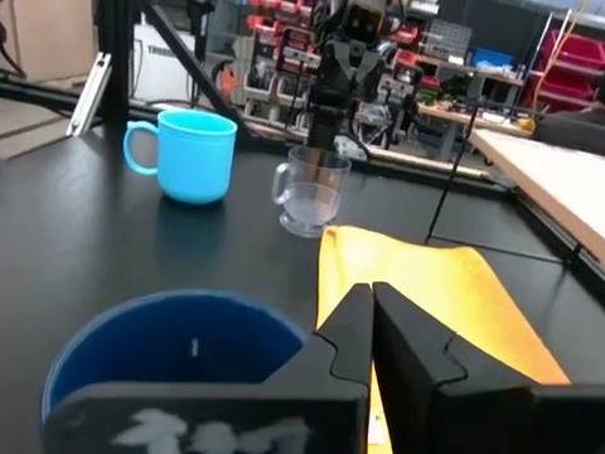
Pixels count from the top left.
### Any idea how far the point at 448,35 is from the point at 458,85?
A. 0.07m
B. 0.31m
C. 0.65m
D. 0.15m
C.

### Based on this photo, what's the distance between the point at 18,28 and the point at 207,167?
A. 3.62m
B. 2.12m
A.

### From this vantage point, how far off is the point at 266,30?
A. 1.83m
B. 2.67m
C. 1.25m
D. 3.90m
B.

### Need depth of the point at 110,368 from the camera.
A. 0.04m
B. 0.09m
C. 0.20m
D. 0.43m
C.

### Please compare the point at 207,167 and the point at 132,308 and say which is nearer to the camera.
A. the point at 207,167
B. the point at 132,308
B.

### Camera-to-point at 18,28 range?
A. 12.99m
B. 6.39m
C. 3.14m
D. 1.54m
C.

